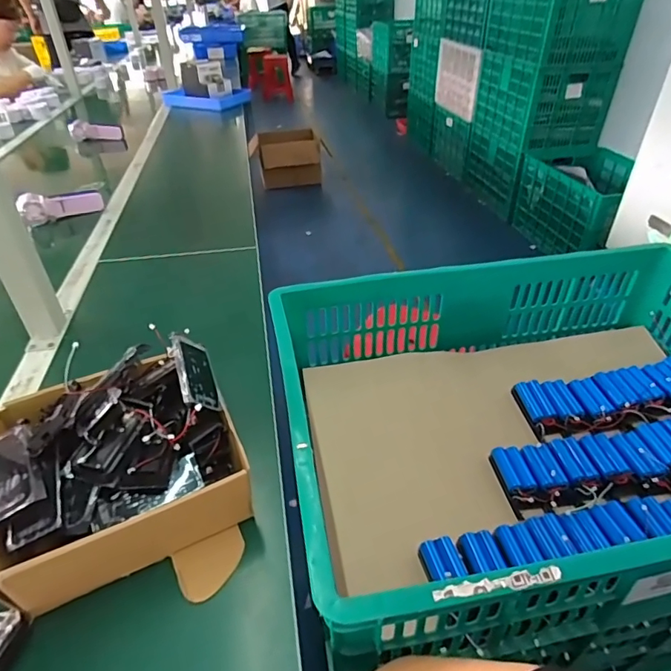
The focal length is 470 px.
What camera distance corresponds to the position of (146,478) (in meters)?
0.416

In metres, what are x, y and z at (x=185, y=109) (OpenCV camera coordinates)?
(-0.655, -0.984, 2.046)

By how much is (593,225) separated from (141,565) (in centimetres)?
219.1

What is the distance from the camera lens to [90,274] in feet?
2.828

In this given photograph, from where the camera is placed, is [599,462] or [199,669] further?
[599,462]

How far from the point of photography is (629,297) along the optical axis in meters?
0.802

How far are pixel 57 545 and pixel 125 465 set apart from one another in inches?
2.99

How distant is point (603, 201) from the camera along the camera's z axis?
199.4 centimetres

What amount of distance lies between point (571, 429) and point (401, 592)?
425 millimetres

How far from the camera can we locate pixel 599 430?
25.56 inches

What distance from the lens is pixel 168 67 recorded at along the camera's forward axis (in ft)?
7.718

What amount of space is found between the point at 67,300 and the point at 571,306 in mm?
845

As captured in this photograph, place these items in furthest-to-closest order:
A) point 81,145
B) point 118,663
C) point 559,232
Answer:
point 559,232 → point 81,145 → point 118,663

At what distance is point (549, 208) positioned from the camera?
2336 mm

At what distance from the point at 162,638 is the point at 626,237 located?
2.093 metres

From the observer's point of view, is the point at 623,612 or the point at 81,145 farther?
the point at 81,145

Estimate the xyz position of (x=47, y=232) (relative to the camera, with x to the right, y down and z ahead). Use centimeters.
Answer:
(-65.8, -23.5, 107.2)

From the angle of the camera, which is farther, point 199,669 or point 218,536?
point 218,536

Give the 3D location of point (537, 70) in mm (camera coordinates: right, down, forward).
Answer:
(1045, -1373, 2437)

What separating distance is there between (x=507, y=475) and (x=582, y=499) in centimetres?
8.8

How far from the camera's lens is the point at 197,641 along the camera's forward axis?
380 mm

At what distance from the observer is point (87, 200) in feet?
3.572

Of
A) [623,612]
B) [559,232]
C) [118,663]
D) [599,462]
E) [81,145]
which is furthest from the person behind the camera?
[559,232]
